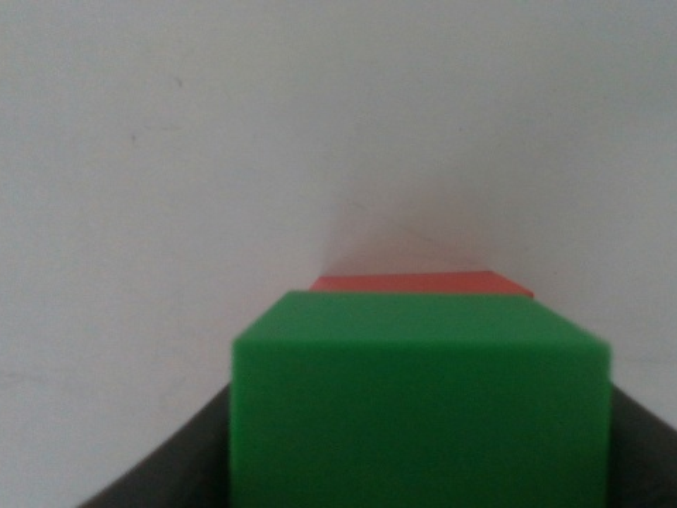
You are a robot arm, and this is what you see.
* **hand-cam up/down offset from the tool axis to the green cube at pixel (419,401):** 1 inch up
